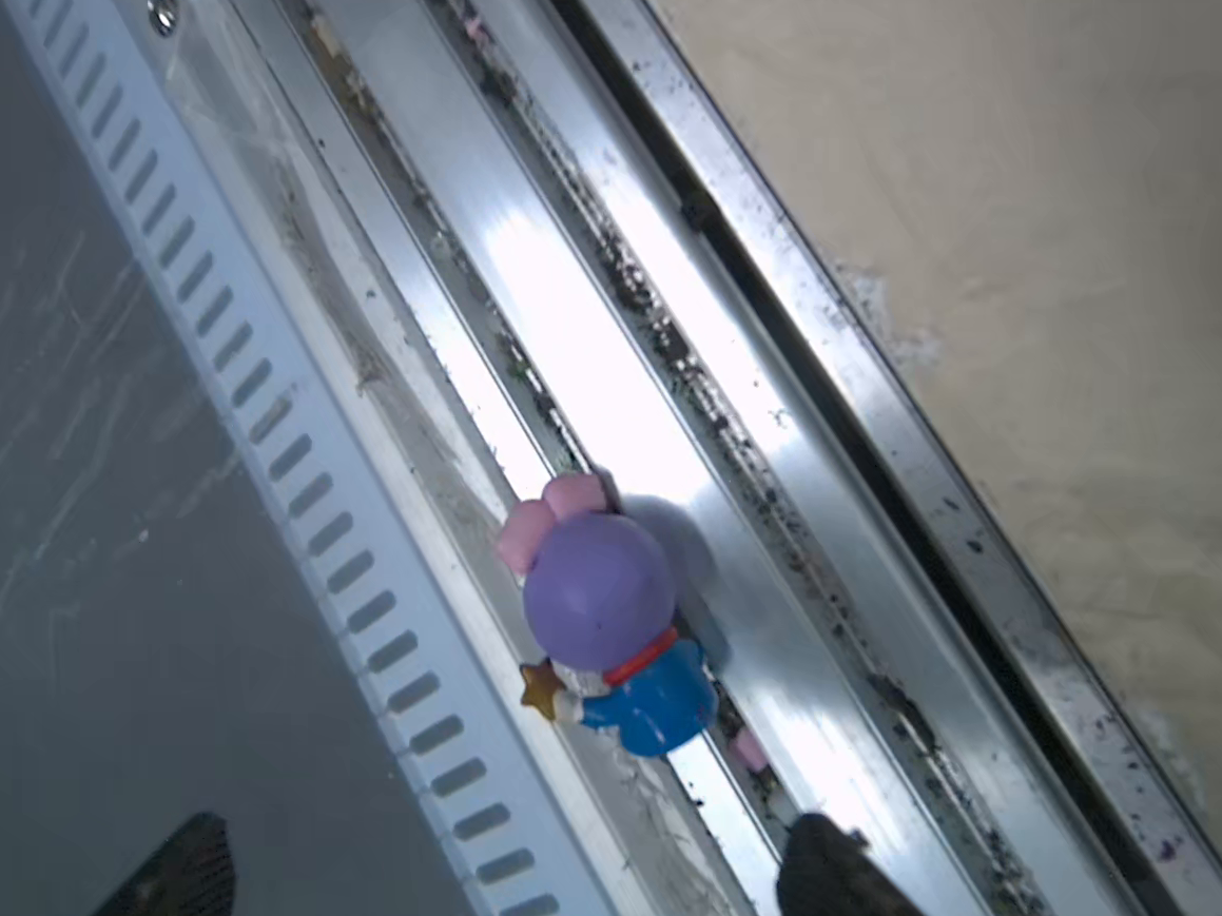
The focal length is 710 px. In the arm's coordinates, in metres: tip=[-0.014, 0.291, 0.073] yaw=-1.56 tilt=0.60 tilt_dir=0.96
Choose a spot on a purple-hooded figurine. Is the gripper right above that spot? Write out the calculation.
Purple-hooded figurine: at (600, 617)
Where the gripper would land: (615, 717)
Gap right in the image ≈ -0.003 m
Gap up in the image ≈ 0.019 m
Image right, in the arm's axes = (cos(yaw), sin(yaw)) = (cos(-1.56), sin(-1.56)) = (0.011, -1.000)
Image up, in the arm's axes = (-sin(yaw), cos(yaw)) = (1.000, 0.011)
Move = gap right × image right + gap up × image up = -0.003 × (0.011, -1.000) + 0.019 × (1.000, 0.011) = (0.019, 0.003) m
Target = tip + move = (-0.014, 0.291) + (0.019, 0.003) = (0.005, 0.294) m
Distance to move = √(0.019² + 0.003²) = 0.019 m
Lined up (within 0.02 m)? 0.019 < 0.02, so yes
